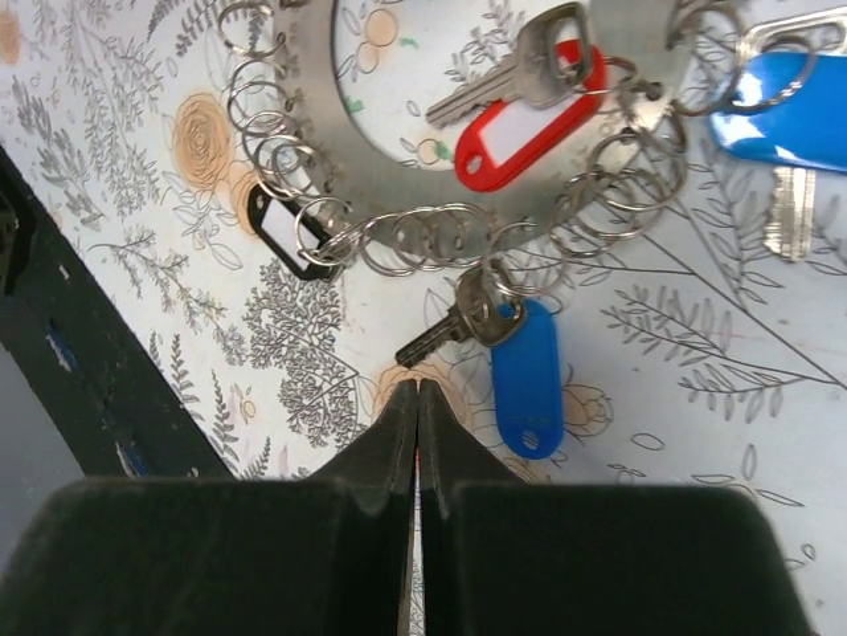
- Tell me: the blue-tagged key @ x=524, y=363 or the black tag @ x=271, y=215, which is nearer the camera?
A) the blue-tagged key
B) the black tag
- A) the blue-tagged key
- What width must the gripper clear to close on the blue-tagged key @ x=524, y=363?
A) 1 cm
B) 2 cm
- B) 2 cm
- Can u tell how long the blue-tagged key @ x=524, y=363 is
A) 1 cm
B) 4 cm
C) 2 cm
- B) 4 cm
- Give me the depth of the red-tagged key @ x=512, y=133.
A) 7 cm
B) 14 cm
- B) 14 cm
